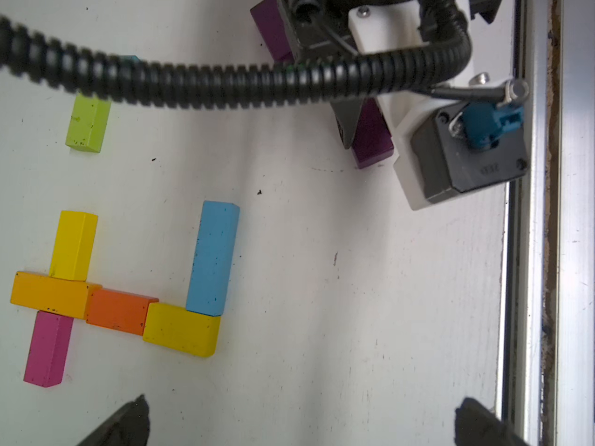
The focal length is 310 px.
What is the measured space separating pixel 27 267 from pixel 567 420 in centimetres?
47.1

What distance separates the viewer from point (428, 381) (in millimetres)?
214

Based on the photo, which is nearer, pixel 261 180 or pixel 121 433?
pixel 121 433

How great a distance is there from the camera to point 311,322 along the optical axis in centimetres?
24.1

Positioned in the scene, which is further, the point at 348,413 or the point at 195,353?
the point at 195,353

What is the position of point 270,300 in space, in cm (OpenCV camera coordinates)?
(-2.1, 5.9, 25.2)

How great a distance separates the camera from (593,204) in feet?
0.687

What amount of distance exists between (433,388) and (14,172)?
1.491ft

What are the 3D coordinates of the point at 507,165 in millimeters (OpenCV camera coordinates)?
(81, -21, 121)

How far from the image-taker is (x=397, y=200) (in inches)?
9.51

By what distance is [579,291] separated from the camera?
0.202 m

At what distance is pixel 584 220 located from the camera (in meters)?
0.208

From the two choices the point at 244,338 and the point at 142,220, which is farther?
the point at 142,220

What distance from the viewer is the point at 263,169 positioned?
27.4 cm

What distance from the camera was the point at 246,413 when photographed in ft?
0.792

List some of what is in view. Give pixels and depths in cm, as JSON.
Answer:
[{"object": "yellow wooden foot block", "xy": [181, 329], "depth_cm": 25.2}, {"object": "yellow wooden crossbar block", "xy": [75, 246], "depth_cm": 29.3}, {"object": "amber rectangular wooden block", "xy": [50, 293], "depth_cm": 29.0}, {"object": "lime rectangular wooden block", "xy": [87, 123], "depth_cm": 31.4}, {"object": "magenta rectangular wooden block", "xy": [49, 347], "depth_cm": 28.2}, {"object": "orange rectangular wooden block", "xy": [120, 311], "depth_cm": 26.9}]

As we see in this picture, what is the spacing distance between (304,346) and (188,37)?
0.294m
